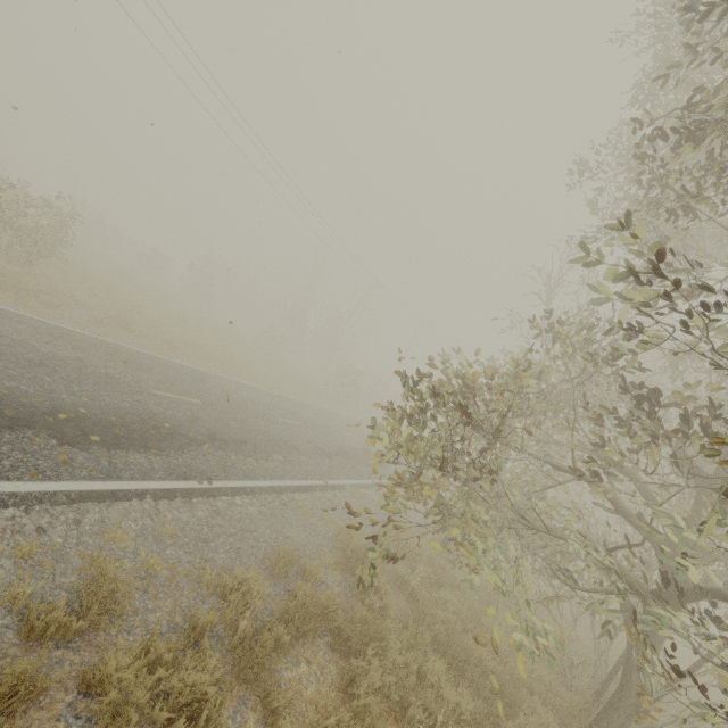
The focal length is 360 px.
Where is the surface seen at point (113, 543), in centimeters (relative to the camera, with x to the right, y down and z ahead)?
(-329, 235, 478)

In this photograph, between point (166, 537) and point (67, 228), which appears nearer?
point (166, 537)

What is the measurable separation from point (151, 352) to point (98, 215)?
2925 cm

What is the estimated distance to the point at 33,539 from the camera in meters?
4.20

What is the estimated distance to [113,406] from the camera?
7.48m

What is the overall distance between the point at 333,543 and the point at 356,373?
20911mm

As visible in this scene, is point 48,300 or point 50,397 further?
point 48,300

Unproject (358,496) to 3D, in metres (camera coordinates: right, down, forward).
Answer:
(-0.16, 4.25, 11.67)

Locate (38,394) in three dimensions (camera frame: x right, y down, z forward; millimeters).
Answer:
(-5722, 529, 6391)

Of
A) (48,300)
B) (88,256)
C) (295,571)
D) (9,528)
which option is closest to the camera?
(9,528)

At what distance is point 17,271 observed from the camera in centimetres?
1277

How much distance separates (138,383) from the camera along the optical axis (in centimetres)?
923

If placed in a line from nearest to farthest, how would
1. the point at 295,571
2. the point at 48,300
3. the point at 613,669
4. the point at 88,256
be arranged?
the point at 295,571 < the point at 613,669 < the point at 48,300 < the point at 88,256

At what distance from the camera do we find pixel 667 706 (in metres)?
9.51

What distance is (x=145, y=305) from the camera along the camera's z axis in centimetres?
1931

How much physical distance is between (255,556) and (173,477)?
2.07 meters

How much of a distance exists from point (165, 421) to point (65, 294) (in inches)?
323

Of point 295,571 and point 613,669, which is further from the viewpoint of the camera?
point 613,669

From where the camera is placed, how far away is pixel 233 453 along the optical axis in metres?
8.82

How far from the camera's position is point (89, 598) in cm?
371

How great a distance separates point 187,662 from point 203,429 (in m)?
6.06

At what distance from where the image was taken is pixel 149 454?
22.1 ft
